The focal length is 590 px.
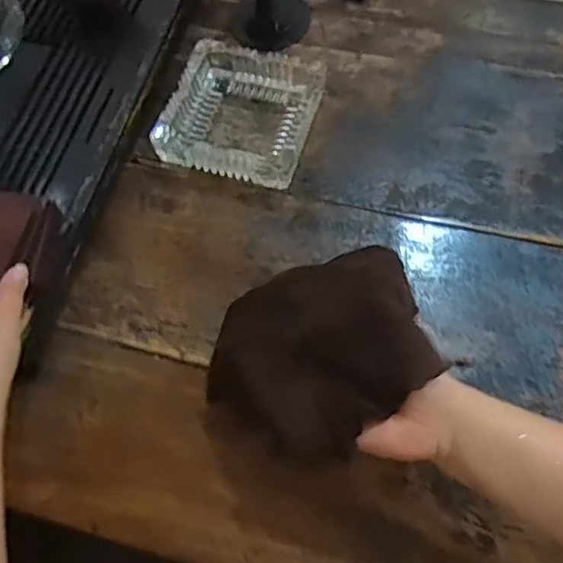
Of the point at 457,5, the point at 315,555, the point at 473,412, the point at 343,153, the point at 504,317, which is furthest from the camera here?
the point at 457,5

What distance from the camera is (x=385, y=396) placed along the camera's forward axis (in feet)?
1.283

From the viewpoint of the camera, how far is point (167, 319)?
0.572 meters

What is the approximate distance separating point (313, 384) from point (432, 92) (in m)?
0.401

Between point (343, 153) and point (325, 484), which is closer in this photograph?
point (325, 484)

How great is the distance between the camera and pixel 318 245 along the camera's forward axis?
59.2cm

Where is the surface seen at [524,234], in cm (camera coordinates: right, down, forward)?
(23.9, -4.6, 58.1)

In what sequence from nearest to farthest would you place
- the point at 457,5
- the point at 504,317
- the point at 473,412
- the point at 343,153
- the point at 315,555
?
1. the point at 473,412
2. the point at 315,555
3. the point at 504,317
4. the point at 343,153
5. the point at 457,5

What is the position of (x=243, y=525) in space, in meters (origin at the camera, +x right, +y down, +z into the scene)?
(-0.031, 0.198, 0.482)

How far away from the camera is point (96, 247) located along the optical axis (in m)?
0.617

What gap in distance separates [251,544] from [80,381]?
0.702 feet

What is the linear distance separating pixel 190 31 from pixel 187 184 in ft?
0.733

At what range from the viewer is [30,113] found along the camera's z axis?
2.140 feet

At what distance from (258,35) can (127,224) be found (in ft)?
0.938

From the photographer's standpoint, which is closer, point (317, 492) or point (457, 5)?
point (317, 492)

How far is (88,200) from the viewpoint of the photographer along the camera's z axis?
58.6 centimetres

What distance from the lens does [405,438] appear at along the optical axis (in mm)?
391

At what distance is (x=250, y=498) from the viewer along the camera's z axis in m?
0.490

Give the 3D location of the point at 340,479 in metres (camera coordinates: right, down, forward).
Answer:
(0.048, 0.163, 0.487)

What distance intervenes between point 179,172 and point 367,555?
41.7cm

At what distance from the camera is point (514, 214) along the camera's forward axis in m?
0.588

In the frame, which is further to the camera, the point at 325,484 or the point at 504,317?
the point at 504,317

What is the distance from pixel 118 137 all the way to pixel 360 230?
26.4 cm
